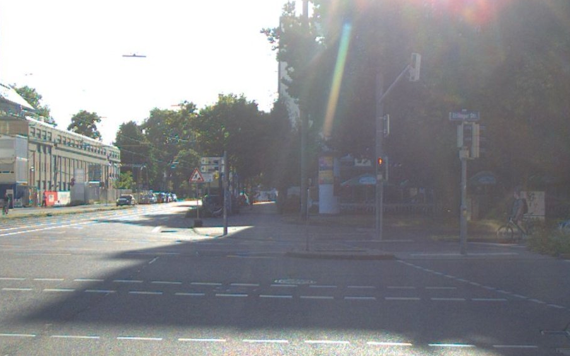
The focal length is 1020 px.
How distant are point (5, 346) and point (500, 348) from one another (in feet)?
17.3

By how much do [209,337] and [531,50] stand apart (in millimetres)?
33347

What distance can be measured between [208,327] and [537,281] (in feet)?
28.9

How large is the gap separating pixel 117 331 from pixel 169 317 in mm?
1492

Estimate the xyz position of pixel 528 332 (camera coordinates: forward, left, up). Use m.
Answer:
(12.39, -2.97, -1.80)

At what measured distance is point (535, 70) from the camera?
41.7 meters

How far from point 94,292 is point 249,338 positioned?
5.33m

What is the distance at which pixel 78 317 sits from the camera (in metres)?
12.9

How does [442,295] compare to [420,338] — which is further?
[442,295]

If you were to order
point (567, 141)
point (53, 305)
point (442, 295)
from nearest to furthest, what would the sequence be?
point (53, 305), point (442, 295), point (567, 141)

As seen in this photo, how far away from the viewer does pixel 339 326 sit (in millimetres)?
12631

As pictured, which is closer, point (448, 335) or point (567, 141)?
point (448, 335)

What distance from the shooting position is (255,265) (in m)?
22.1

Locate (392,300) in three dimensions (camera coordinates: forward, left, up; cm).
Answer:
(1578, -167, -182)

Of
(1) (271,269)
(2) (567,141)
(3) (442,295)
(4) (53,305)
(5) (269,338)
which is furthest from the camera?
(2) (567,141)

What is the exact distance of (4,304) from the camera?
14.3m

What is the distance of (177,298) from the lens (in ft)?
51.3

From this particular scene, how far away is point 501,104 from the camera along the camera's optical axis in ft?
141

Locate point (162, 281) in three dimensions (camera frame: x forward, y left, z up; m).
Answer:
(18.18, 2.18, -1.77)

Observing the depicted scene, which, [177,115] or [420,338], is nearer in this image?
[420,338]

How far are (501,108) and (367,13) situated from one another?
310 inches

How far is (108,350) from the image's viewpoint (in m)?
10.3

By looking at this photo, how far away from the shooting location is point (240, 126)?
75.3m
